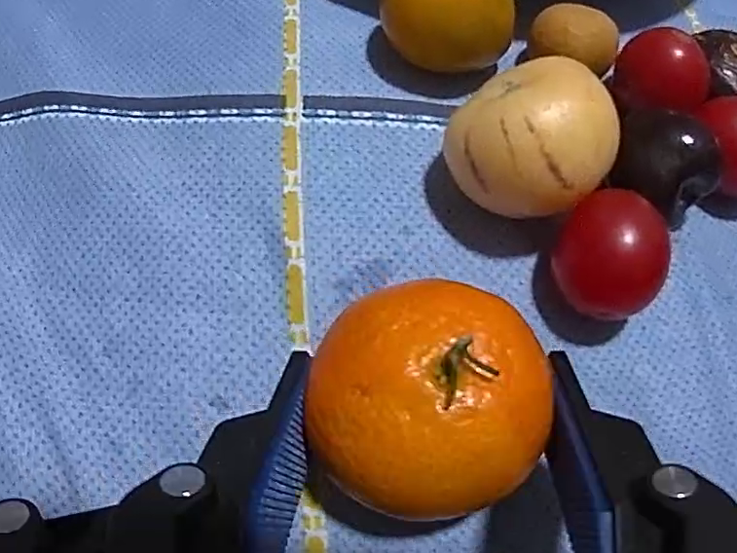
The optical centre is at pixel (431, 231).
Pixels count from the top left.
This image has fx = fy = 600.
Express the location of the mandarin relative to the camera as a 3D vector in cm, with the axes being x right, y up, z backward.

[-0.1, -3.2, -8.9]

I need the 3D location of the pale striped melon in the camera's coordinate frame (x right, y up, z backward). What is it in cm?

[2.2, 1.8, -12.4]

